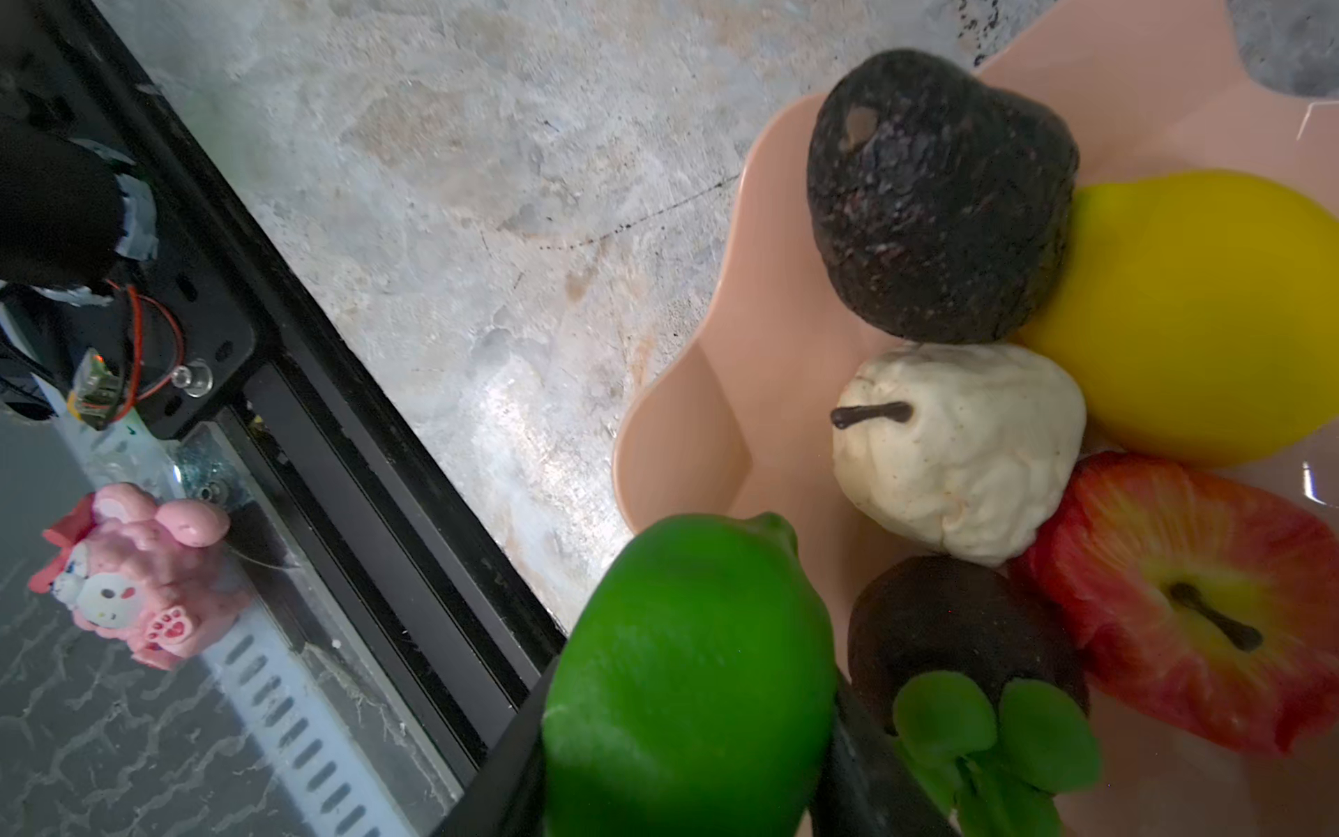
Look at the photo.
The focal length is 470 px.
10 cm wide hole, the dark avocado at pixel column 941, row 161 pass or not
(yes/no)
Answer: Yes.
Is it the dark avocado at pixel column 941, row 161 or the fruit bowl at pixel column 1137, row 65 that's farther from the camera?
Answer: That's the fruit bowl.
The apple at pixel column 1188, row 570 is how far from the camera? Roughly is fine.
Answer: About 11 cm.
